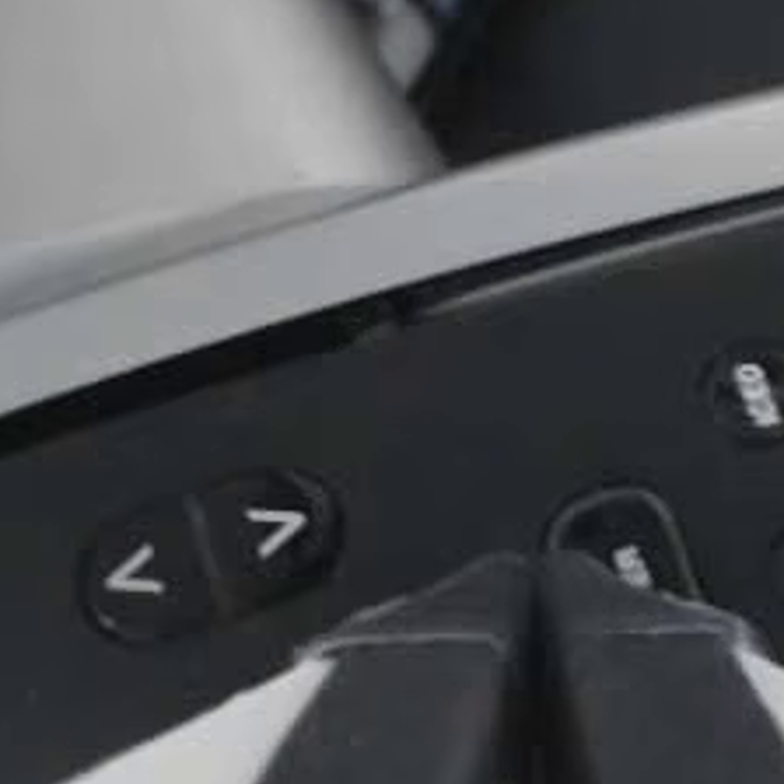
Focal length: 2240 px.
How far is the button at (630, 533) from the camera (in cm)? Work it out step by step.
Actual span: about 1.1 cm
Opposite edges: (568, 505), (686, 559)
Span in the image = sqrt((686 - 568)^2 + (559 - 505)^2) = 130 px
Distance = focal length * actual span / span in the image = 2240 * 1.1 / 130 = 19.0 cm
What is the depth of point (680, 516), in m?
0.18
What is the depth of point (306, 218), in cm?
20.0
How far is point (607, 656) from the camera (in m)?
0.10
